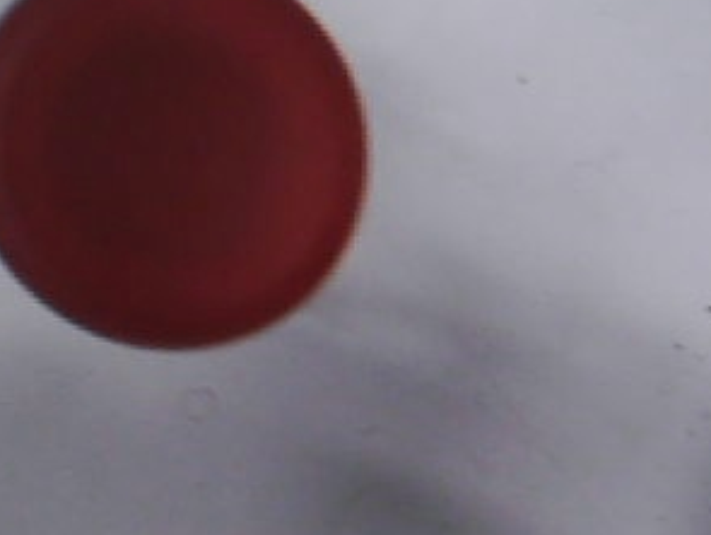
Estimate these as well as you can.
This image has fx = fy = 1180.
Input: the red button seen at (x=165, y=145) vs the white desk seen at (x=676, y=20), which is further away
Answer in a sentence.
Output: Out of the red button seen at (x=165, y=145) and the white desk seen at (x=676, y=20), the one further from the camera is the white desk.
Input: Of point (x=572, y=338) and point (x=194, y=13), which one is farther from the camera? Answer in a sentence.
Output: Of point (x=194, y=13) and point (x=572, y=338), the more remote from the camera is point (x=572, y=338).
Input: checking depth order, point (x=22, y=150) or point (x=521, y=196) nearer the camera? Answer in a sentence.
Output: Of point (x=22, y=150) and point (x=521, y=196), the shallower in depth is point (x=22, y=150).
